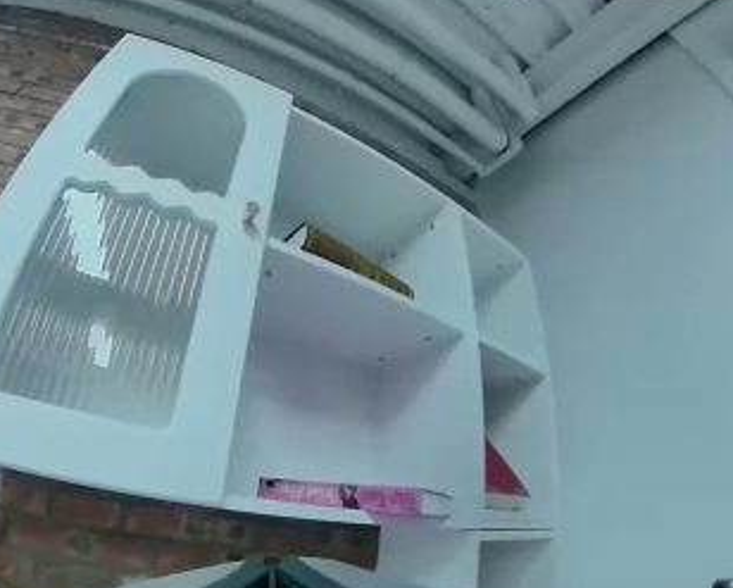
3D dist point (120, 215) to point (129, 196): 2.6 centimeters
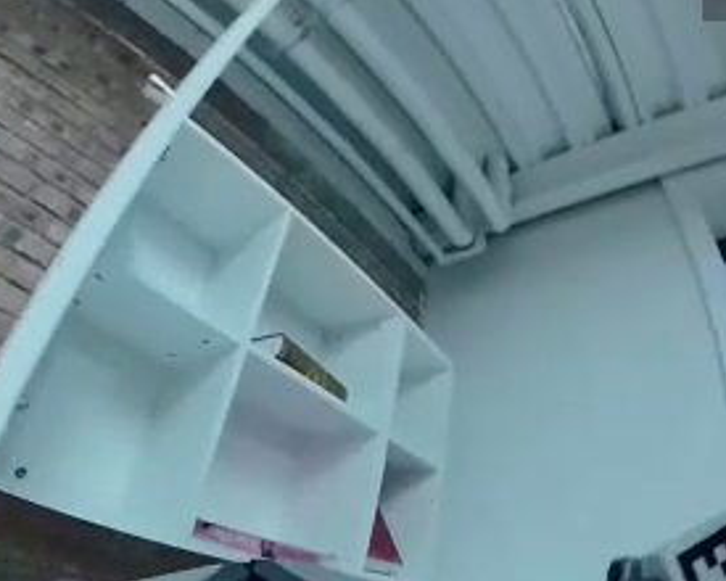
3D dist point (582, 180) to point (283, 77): 118.1 centimeters
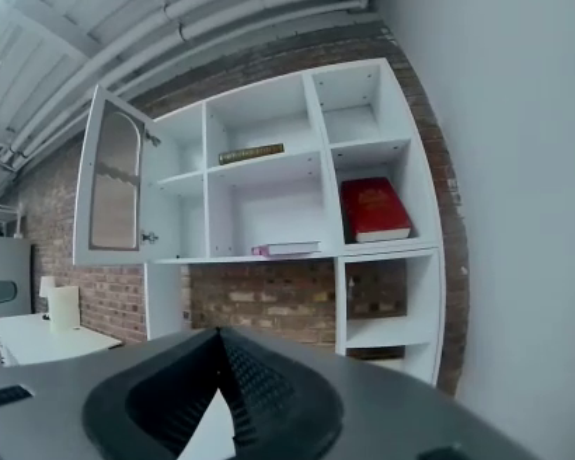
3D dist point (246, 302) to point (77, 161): 191.3 centimeters
